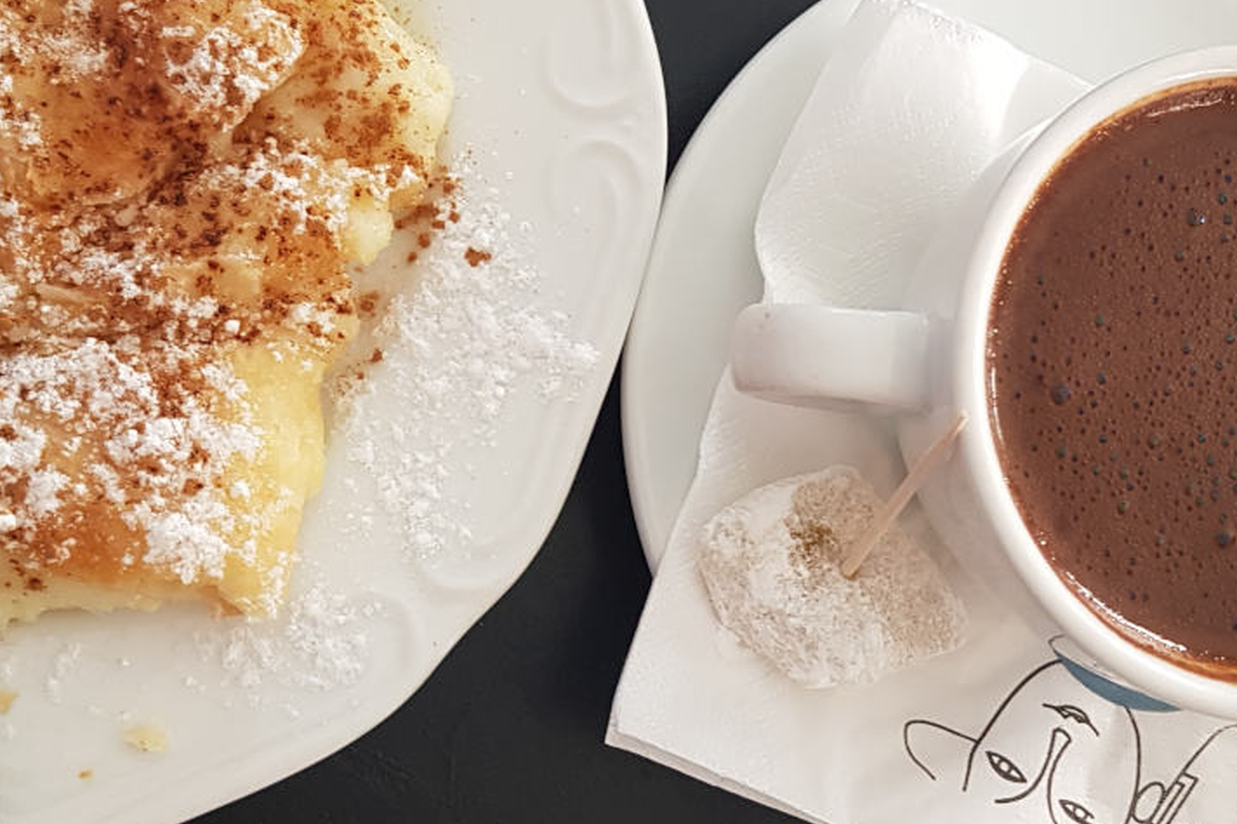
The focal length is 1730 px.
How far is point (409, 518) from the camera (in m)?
0.266
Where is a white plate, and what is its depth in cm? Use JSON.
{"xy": [763, 99], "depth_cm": 27.9}
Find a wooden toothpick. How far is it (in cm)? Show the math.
Pixel: (899, 501)
Edges: (843, 578), (963, 416)
Apparent size = √((963 − 843)² + (578 − 416)²) = 202 px
Real size ≈ 2.9 cm
Distance = focal length × real size ÷ apparent size = 1730 × 2.9 ÷ 202 = 24.8 cm
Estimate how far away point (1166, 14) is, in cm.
28.2
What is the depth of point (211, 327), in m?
0.262
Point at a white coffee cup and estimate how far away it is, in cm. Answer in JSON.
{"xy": [952, 386], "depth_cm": 22.7}
